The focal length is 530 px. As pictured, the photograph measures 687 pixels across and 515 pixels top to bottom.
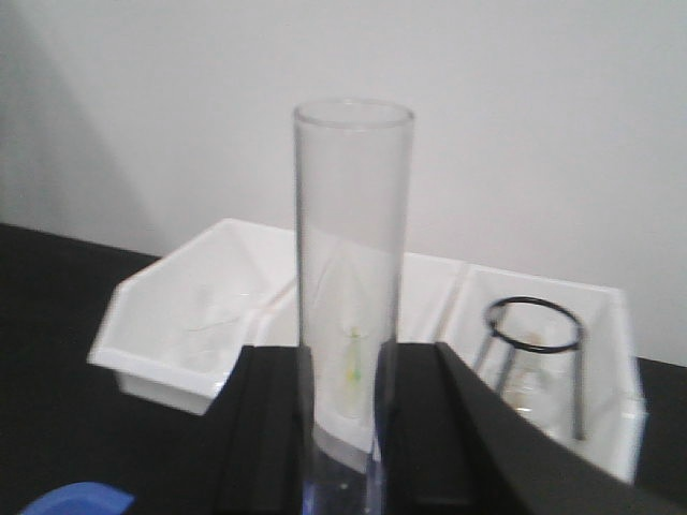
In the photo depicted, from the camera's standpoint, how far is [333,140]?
0.310 ft

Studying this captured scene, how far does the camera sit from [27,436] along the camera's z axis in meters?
0.515

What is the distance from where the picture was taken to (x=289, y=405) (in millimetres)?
92

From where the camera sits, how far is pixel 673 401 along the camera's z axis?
573mm

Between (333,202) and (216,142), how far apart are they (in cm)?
65.1

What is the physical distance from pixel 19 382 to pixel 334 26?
20.72 inches

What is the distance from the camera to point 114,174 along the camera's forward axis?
79.6cm

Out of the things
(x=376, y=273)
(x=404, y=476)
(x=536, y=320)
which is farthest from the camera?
(x=536, y=320)

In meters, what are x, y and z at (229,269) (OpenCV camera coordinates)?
(-0.145, 0.037, 0.689)

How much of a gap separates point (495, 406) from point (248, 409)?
41 mm

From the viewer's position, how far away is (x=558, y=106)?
0.553m

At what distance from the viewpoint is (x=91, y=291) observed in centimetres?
77.0

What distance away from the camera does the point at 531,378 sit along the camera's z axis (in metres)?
0.478

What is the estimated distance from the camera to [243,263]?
68.9 centimetres

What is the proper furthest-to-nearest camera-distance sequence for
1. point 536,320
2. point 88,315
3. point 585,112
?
1. point 88,315
2. point 585,112
3. point 536,320

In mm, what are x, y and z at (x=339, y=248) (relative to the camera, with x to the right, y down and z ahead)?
(0, 1, 98)

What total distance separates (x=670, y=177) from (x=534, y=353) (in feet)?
0.821

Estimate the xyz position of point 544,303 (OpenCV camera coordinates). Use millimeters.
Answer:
(198, 60, 517)

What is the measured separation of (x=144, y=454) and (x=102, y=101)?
49.8 cm

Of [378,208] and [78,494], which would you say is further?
[78,494]

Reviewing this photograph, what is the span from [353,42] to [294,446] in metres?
0.578

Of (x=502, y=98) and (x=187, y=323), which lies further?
(x=187, y=323)

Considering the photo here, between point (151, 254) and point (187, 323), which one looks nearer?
point (187, 323)
